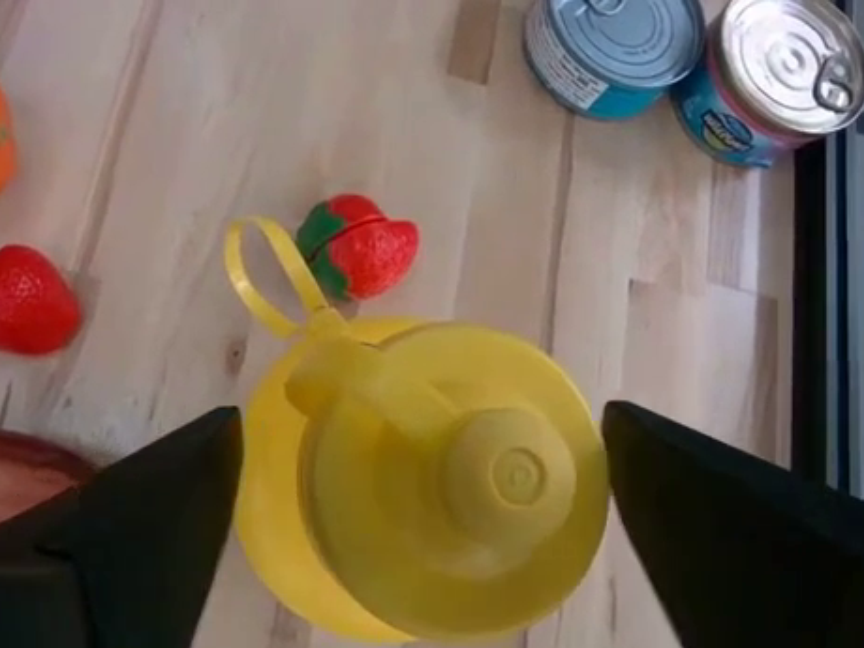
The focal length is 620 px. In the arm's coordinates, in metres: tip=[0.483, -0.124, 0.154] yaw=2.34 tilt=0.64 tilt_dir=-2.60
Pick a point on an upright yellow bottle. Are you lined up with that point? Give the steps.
Upright yellow bottle: pixel (419, 468)
Spot straight below the gripper: (438, 438)
Error right in the picture ≈ -0.009 m
Error up in the picture ≈ -0.007 m
Picture right, in the arm's axes = (cos(yaw), sin(yaw)) = (cos(2.34), sin(2.34)) = (-0.696, 0.718)
Picture up, in the arm's axes = (-sin(yaw), cos(yaw)) = (-0.718, -0.696)
Move = error right × picture right + error up × picture up = -0.009 × (-0.696, 0.718) + (-0.007) × (-0.718, -0.696) = (0.011, -0.002) m
Target = tip + move = (0.483, -0.124) + (0.011, -0.002) = (0.494, -0.126) m
Distance to move = √(0.011² + (-0.002)²) = 0.011 m
Lined up (within 0.02 m)? 0.011 < 0.02, so yes
